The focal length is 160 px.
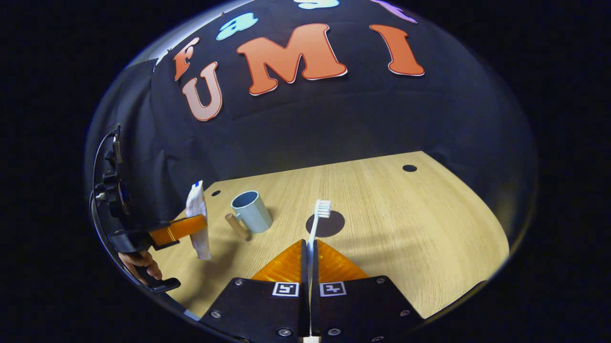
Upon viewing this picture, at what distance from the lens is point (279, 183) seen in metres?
0.568

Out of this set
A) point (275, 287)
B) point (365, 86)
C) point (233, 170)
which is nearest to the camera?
point (275, 287)

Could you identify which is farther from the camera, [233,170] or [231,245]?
[233,170]

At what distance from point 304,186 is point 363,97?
38.9 centimetres

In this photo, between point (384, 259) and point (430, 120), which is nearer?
point (384, 259)

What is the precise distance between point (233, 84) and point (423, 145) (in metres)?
0.787

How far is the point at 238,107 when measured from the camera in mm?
495

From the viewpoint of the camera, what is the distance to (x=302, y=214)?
14.94 inches

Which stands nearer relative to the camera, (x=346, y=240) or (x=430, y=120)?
(x=346, y=240)

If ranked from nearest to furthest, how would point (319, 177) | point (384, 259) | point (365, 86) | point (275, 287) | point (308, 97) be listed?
point (275, 287)
point (384, 259)
point (365, 86)
point (308, 97)
point (319, 177)

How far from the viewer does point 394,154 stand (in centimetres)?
52.6

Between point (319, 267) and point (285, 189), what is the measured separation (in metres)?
0.430

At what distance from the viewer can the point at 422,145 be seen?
464 millimetres

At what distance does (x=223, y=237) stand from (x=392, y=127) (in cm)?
66.8

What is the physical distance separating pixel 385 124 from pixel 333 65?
0.284 meters

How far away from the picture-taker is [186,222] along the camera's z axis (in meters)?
0.167

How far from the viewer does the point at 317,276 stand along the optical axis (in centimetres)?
8.0

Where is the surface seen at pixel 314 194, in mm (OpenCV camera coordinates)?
(24, 63, 448)

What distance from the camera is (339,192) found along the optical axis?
42.6cm

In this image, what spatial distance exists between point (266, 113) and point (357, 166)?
1.312 feet

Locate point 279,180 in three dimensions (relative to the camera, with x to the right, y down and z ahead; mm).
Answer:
(-106, 22, 588)

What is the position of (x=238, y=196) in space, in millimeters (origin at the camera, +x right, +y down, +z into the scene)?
(-176, 63, 363)

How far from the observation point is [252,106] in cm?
48.9
